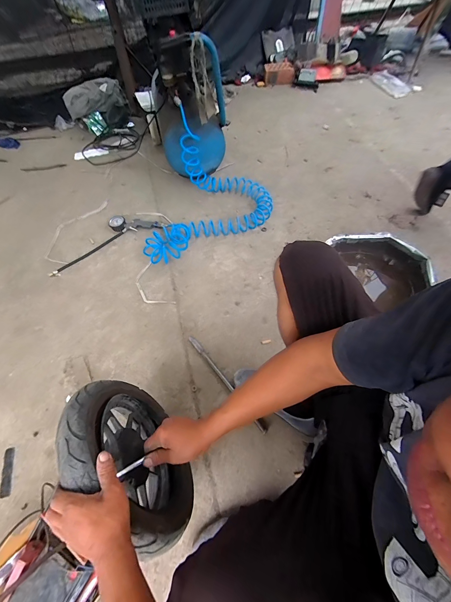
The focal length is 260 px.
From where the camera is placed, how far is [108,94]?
4.140 feet

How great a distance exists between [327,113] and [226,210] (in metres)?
0.684

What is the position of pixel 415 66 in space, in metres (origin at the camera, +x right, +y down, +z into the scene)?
(0.767, -0.951, 1.040)

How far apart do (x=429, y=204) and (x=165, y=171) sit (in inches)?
44.31

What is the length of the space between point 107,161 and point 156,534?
58.16 inches

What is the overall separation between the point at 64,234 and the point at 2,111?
101.6 centimetres

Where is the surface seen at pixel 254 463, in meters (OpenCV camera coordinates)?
(0.078, 0.435, 0.686)

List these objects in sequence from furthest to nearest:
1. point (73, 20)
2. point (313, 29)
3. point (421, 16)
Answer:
point (73, 20) → point (313, 29) → point (421, 16)

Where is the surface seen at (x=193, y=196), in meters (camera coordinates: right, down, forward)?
(-0.143, -0.469, 1.150)

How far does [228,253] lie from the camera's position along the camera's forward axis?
103.0 centimetres

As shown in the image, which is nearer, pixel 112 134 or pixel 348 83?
pixel 348 83

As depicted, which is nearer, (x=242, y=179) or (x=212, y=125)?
(x=212, y=125)

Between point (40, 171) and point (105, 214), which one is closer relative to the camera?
point (105, 214)

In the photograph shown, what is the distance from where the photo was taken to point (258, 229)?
3.548 ft

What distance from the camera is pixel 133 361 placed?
84.0 cm

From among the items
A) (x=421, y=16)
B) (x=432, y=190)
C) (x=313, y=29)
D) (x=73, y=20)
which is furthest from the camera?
(x=73, y=20)

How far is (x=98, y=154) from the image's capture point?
4.346 ft

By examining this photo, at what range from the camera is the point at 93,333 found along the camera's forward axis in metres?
0.887

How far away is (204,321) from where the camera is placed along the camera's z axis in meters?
0.893

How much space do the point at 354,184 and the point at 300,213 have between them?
27.7cm

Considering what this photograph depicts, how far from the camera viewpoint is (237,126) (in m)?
1.298

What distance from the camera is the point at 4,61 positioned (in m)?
1.316

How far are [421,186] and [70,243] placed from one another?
1.339 metres
